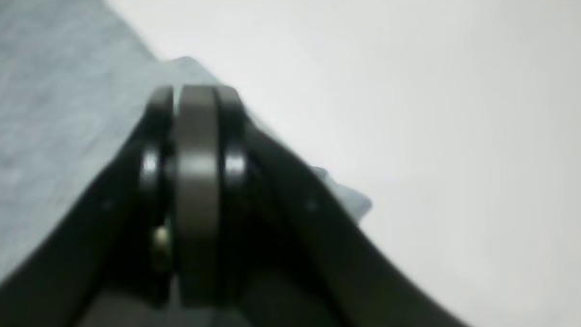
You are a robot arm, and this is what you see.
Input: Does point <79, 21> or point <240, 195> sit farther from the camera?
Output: point <79, 21>
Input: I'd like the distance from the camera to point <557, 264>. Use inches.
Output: 9.4 inches
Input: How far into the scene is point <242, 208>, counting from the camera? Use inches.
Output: 3.6 inches
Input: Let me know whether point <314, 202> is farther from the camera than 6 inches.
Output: no
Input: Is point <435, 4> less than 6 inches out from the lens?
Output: no
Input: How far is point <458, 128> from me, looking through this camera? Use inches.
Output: 9.3 inches
